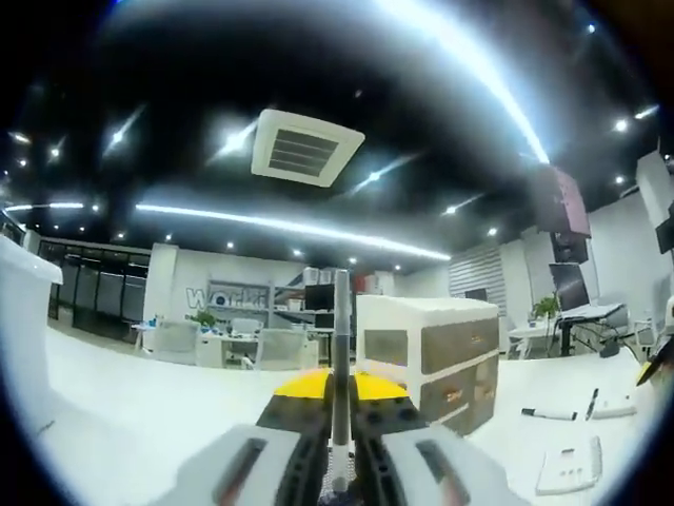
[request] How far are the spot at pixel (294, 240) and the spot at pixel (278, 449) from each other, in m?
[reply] roughly 4.8 metres
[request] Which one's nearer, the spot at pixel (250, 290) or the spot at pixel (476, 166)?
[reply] the spot at pixel (476, 166)
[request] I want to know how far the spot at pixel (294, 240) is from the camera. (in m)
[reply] roughly 4.7 metres
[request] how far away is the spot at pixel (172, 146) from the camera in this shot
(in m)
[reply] roughly 1.8 metres
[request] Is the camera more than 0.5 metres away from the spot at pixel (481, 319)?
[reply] no
